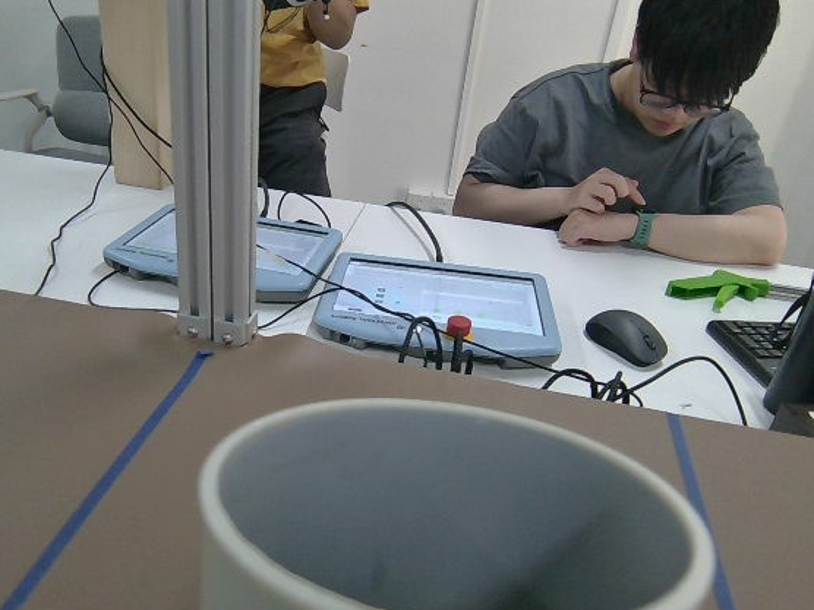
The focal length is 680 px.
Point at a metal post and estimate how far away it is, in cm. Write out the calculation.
Position in the image: (215, 161)
Edges: (174, 165), (256, 165)
Size in pixels = 256 - 174 = 82 px
Actual size: about 6.4 cm
Depth = focal length * actual size / size in pixels = 680 * 6.4 / 82 = 53.1 cm
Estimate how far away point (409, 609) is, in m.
0.22
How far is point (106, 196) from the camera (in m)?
1.19
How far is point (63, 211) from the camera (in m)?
1.13
